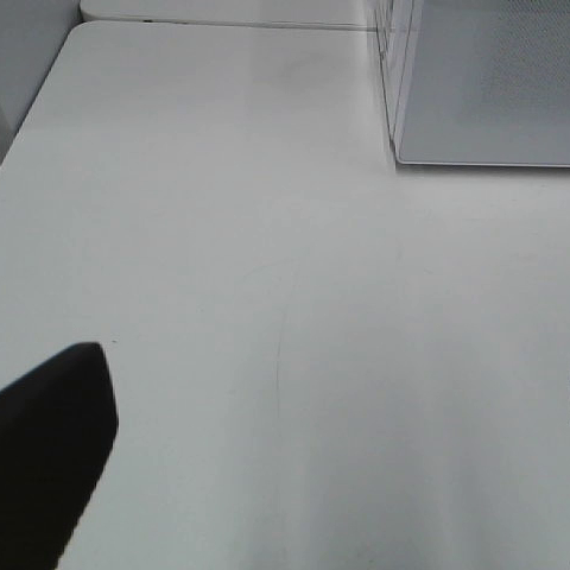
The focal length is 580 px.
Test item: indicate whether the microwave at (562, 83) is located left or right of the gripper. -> Right.
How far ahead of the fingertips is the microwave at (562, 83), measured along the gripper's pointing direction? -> Approximately 38.1 centimetres.
